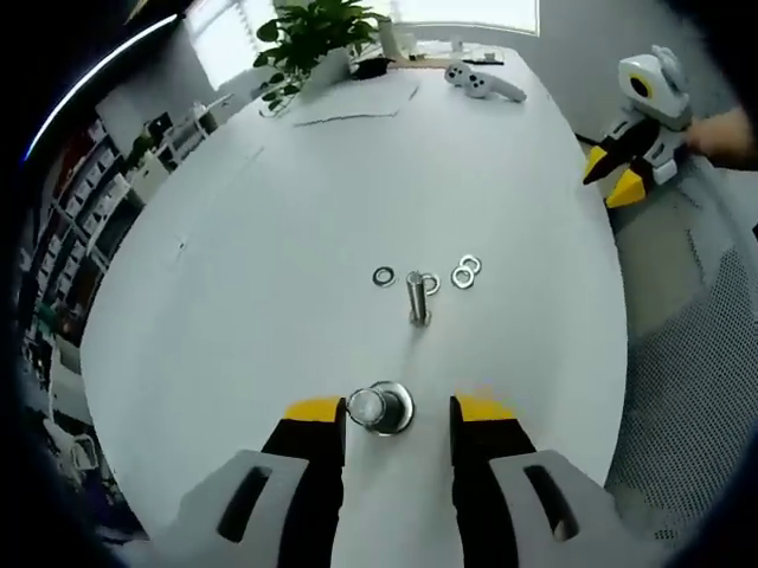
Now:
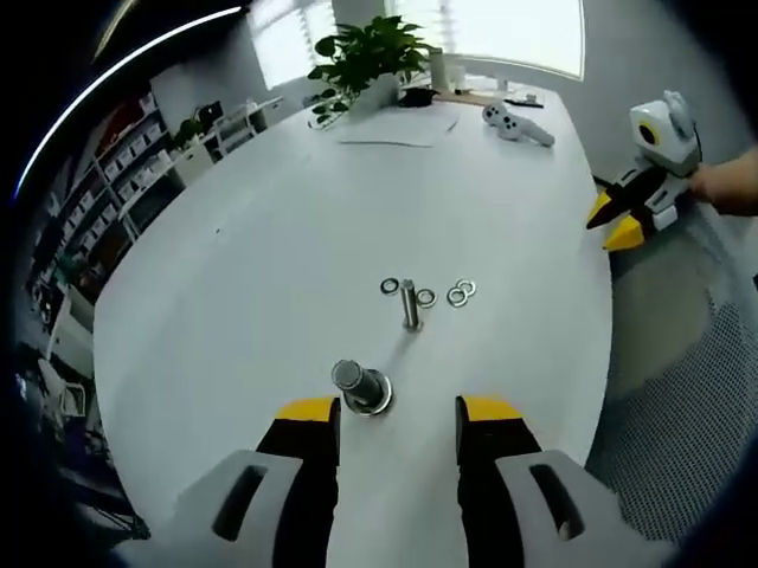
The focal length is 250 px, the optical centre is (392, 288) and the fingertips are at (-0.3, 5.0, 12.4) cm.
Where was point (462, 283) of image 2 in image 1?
[464, 260]
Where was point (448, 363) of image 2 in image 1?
[464, 356]
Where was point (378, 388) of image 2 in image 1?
[398, 404]
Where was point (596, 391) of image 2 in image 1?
[618, 357]
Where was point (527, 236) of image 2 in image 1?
[521, 199]
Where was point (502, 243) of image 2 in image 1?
[497, 210]
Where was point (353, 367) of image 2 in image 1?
[373, 398]
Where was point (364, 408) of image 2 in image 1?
[385, 427]
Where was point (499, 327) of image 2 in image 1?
[512, 306]
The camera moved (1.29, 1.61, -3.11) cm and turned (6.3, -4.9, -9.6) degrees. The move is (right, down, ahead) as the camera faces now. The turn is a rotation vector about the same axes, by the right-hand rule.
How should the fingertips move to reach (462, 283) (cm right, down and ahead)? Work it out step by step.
Match in image 1: (464, 260)
Lens distortion: small
With the camera's turn undone = (464, 260) rotated by (-6.3, 4.9, 9.6) degrees = (489, 302)
Parallax in x = 489 − 462 = 27 px
Pixels from centre = 489 − 392 = 97 px
Depth = (focal length × move right − pixels from centre × move ahead) ÷ parallax = (250 × 1.29 − 97 × (-3.11)) ÷ 27 = (322.5 − (-301.67)) ÷ 27 = 624.17 ÷ 27 = 23.1 cm
Right of the camera = (x − centre x) × depth ÷ focal length = (462 − 392) × 23.1 ÷ 250 = 6.5 cm
Down from the camera = (y − centre y) × depth ÷ focal length = (283 − 288) × 23.1 ÷ 250 = -0.5 cm
Offset = (right, down, depth) − fingertips = (6.5, -0.5, 23.1) − (-0.3, 5.0, 12.4) = (6.8, -5.5, 10.7) cm
Between the fingers? no
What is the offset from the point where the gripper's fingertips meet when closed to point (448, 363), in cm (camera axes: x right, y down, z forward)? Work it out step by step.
Match in image 1: (464, 356)
Lens distortion: small
With the camera's turn undone = (464, 356) rotated by (-6.3, 4.9, 9.6) degrees = (475, 403)
Parallax in y = 403 − 363 = 40 px
Pixels from centre = 403 − 288 = 115 px
Depth = (focal length × move down − pixels from centre × move ahead) ÷ parallax = (250 × 1.61 − 115 × (-3.11)) ÷ 40 = (402.5 − (-357.65)) ÷ 40 = 760.15 ÷ 40 = 19.0 cm
Right of the camera ≈ 4.4 cm
Down from the camera ≈ 6.0 cm
Offset = (right, down, depth) − fingertips = (4.4, 6.0, 19.0) − (-0.3, 5.0, 12.4) = (4.7, 1.0, 6.6) cm
Between the fingers? no
